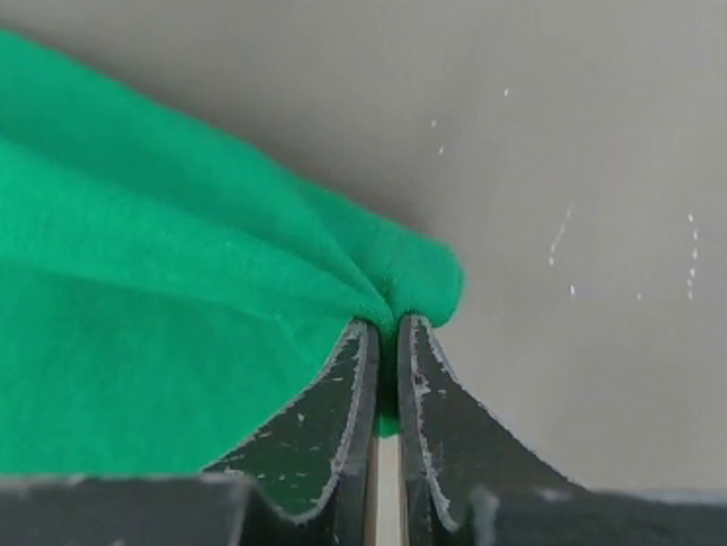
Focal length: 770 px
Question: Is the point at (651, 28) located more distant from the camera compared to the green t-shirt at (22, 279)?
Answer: yes

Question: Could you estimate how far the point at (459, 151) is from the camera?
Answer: 24.0cm

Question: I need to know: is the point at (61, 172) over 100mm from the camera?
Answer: yes

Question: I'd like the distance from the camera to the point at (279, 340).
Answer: 21.4cm

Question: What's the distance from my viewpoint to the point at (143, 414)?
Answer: 21.5cm

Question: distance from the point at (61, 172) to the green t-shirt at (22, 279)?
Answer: 3.2cm

